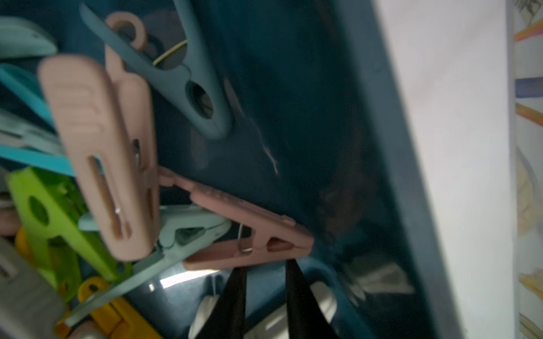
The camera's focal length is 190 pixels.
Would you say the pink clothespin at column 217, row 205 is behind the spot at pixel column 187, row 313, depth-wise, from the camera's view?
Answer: No
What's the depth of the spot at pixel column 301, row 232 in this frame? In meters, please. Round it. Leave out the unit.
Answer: 0.08
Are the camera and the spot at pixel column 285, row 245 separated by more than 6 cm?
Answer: Yes
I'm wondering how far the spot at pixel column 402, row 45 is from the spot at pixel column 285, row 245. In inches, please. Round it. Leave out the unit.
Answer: 4
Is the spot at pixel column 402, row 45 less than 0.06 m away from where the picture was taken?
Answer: No
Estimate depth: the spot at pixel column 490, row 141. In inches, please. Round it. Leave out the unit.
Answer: 4
